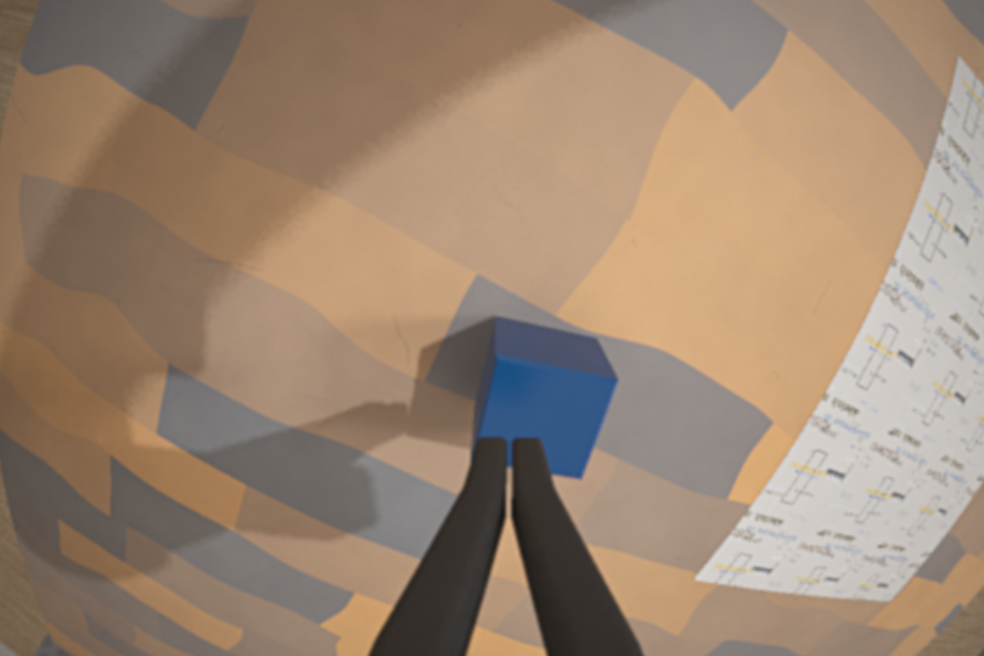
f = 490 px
Centering the claw on the block means moving it ten millimetres right and eight millimetres up.
Right now, the sheet of paper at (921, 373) is two hundred nineteen millimetres from the gripper tips.
Measured left/right from the fingertips, pixel (194, 541) sits one hundred seventy-two millimetres left.
Horizontally, pixel (631, 529) is offset from the gripper to the right.
Centering the tool tip on pixel (874, 487) calls for a sideways translation of two hundred four millimetres right.
